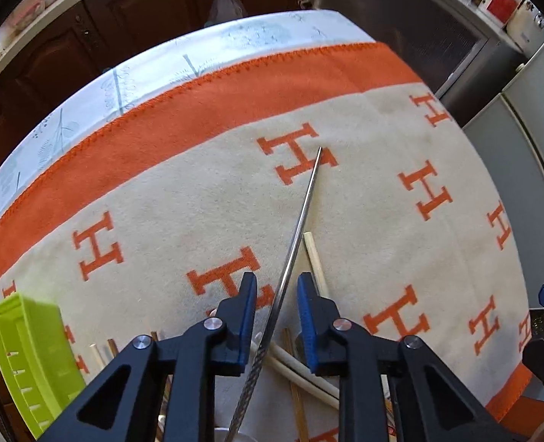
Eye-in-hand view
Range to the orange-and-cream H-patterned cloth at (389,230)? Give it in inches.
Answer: Close to 6.4 in.
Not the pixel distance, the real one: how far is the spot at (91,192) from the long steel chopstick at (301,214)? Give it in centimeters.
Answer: That's roughly 18.2 cm.
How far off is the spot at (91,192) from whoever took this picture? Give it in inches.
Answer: Maybe 6.4 in.
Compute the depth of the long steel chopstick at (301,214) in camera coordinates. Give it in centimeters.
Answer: Depth: 16.1 cm.
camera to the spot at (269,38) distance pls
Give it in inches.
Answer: Its depth is about 8.7 in.
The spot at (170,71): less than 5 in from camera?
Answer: no
